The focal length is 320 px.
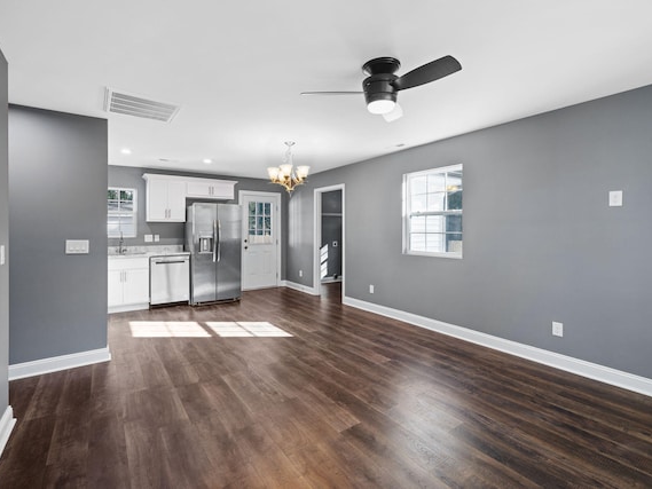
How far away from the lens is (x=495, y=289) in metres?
3.63

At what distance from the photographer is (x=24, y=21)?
5.72 feet

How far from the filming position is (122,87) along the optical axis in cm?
257

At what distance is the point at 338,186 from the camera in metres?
5.90

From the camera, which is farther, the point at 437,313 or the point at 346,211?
the point at 346,211

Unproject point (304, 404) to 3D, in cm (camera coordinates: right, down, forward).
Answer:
(-17, 121, 241)

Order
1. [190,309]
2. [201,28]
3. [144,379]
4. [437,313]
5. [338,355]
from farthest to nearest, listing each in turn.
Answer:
[190,309] → [437,313] → [338,355] → [144,379] → [201,28]

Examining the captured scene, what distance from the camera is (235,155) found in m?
4.88

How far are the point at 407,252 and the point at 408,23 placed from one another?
3.25m

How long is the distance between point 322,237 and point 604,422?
652 centimetres

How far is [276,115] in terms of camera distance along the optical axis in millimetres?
3181

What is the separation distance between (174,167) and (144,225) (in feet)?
3.93

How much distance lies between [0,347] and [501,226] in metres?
4.40

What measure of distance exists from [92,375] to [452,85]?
4.02 m

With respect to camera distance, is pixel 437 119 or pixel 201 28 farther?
pixel 437 119

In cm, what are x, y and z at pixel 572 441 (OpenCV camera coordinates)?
(154, 124, 205)

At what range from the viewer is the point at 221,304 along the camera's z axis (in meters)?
5.80

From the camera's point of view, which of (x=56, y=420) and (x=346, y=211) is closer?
(x=56, y=420)

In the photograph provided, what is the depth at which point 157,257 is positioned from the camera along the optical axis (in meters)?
5.32

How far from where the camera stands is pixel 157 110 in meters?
3.07

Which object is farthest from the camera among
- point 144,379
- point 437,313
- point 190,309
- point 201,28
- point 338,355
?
point 190,309

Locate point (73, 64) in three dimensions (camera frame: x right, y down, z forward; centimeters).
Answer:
(-178, -127, 221)

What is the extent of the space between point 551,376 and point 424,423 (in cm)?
157
